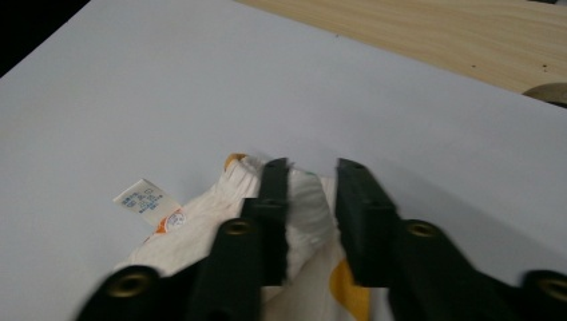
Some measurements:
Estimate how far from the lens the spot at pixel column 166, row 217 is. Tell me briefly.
The distance between the lens and the spot at pixel column 166, row 217 is 6.8 in.
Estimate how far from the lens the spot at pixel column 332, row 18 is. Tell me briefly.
The distance between the lens and the spot at pixel column 332, row 18 is 10.7 in.
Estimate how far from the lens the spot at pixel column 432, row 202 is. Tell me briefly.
The distance between the lens and the spot at pixel column 432, row 202 is 5.7 in.
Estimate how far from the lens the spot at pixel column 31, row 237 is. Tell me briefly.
The distance between the lens and the spot at pixel column 31, row 237 is 9.0 in.
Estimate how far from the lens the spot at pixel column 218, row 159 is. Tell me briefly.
The distance between the lens and the spot at pixel column 218, row 159 is 8.1 in.
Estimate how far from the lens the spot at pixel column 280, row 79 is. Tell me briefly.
The distance between the lens and the spot at pixel column 280, row 79 is 8.8 in.
